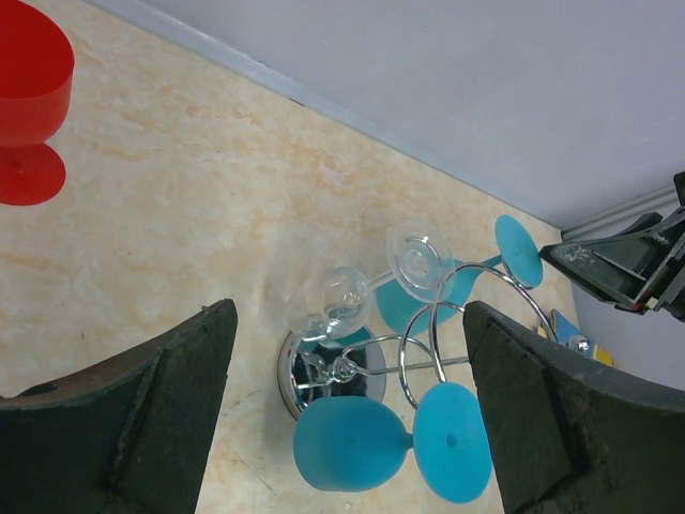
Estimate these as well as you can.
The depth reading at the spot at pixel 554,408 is 8.3 cm.
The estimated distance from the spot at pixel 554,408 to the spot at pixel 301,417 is 33.7 cm.
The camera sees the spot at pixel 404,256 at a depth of 31.4 cm.
